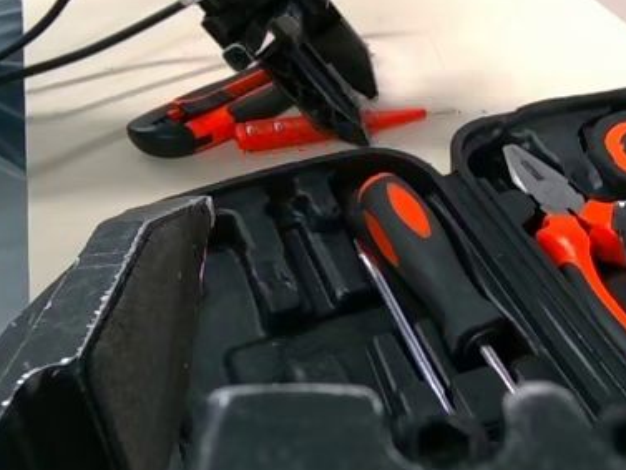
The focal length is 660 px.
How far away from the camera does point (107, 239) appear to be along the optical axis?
76 mm

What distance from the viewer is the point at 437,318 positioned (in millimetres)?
234

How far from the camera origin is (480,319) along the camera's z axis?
8.86 inches

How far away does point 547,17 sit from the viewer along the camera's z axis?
1.386 feet

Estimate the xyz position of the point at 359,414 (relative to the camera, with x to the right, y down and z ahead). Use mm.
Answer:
(4, 14, 51)

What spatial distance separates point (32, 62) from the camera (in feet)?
1.301

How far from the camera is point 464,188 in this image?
0.895 feet

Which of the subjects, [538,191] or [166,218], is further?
[538,191]

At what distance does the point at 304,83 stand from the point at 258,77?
0.058 meters

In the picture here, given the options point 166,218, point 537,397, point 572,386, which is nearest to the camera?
point 537,397

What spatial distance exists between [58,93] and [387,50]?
0.190m

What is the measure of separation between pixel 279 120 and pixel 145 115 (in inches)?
2.68

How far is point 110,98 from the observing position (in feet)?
1.217

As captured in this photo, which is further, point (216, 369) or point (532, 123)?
point (532, 123)

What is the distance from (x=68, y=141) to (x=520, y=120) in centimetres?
22.5

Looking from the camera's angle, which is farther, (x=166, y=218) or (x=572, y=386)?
(x=572, y=386)

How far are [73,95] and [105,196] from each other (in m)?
0.092

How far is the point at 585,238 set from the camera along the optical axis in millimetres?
247

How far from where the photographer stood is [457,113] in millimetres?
347

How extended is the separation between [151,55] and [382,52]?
0.139 m

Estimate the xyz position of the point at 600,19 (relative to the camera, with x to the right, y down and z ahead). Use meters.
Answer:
(0.192, -0.144, 0.418)

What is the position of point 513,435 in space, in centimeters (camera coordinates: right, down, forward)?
(1.5, 1.5, 4.9)

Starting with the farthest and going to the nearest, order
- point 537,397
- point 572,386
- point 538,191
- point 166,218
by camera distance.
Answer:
point 538,191 > point 572,386 > point 166,218 > point 537,397
